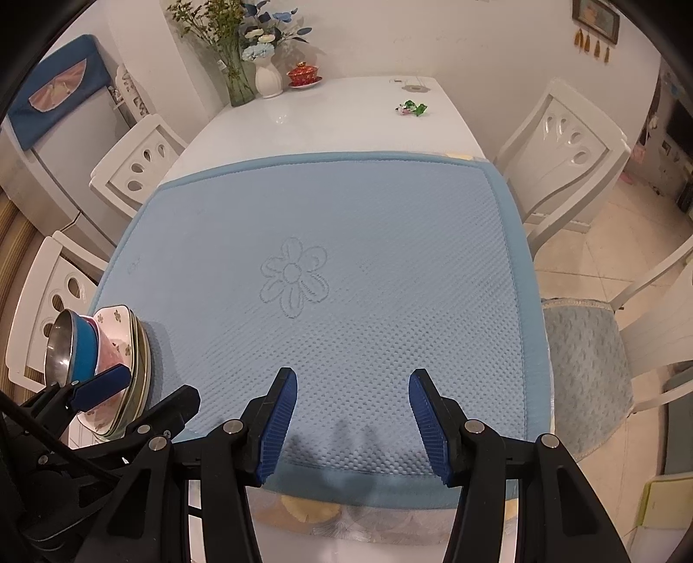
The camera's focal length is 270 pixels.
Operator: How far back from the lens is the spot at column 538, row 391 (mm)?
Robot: 216 millimeters
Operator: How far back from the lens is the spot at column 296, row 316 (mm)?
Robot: 289 millimeters
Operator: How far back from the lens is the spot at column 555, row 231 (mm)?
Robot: 480 millimeters
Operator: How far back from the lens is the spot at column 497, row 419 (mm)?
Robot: 213 millimeters
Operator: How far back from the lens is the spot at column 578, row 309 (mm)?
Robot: 541 millimeters
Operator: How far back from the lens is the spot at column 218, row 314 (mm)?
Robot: 302 millimeters
